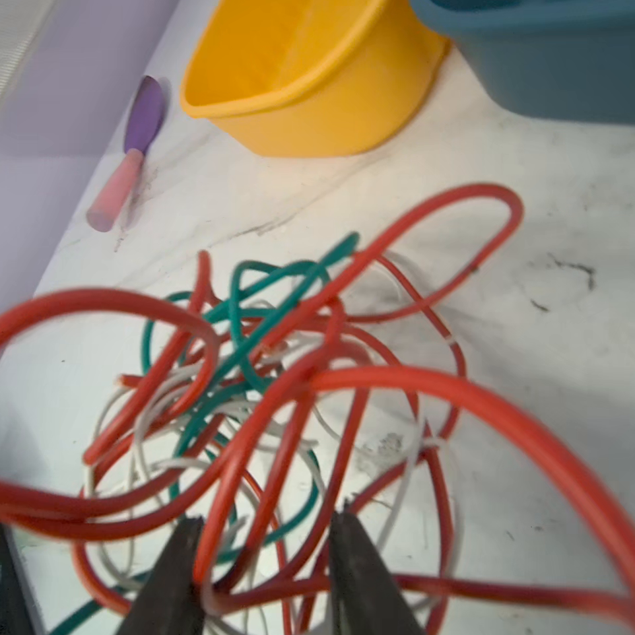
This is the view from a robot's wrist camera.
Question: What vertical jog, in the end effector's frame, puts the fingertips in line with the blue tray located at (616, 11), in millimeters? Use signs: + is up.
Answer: 94

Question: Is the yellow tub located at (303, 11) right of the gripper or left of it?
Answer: right

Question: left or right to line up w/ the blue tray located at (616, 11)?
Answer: right

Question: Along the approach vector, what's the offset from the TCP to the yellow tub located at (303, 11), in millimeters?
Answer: 329

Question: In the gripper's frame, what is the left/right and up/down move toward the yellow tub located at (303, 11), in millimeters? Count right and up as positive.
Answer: 35, 108

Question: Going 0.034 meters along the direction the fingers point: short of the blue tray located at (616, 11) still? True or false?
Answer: True.

